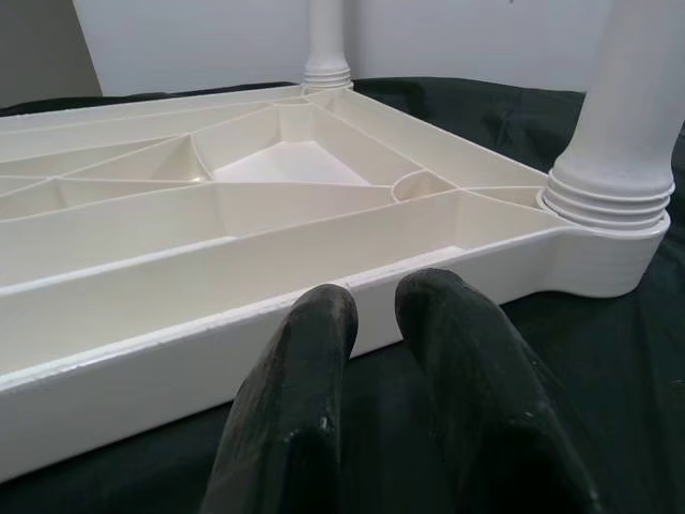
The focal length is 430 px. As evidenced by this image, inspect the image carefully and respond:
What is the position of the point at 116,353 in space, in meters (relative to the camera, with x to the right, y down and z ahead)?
(-0.062, 0.028, 0.119)

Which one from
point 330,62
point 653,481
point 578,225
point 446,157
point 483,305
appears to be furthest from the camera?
point 330,62

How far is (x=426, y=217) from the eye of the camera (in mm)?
192

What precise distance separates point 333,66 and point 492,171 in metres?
0.261

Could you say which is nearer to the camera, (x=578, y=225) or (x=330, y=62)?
(x=578, y=225)

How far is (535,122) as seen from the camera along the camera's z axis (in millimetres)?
353

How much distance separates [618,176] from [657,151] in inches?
0.56

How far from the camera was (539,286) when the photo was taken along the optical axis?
188 mm

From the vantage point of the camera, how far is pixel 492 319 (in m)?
0.073

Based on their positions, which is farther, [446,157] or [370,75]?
[370,75]

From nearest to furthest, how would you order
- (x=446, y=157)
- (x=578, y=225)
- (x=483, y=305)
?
(x=483, y=305) < (x=578, y=225) < (x=446, y=157)

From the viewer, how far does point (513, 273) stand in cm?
17.7

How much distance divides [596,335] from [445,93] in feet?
1.087

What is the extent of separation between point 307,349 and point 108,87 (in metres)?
0.605

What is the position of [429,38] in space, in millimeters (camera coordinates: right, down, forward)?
(98, -243, 498)

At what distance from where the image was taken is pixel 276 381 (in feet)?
0.205

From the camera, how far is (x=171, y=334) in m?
0.122

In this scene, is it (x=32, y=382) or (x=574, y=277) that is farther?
(x=574, y=277)

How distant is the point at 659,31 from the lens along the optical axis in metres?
0.137

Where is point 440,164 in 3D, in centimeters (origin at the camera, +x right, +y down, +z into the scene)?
(5.5, -4.9, 24.9)

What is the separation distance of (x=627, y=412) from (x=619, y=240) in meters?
0.063

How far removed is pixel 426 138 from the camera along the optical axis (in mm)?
261
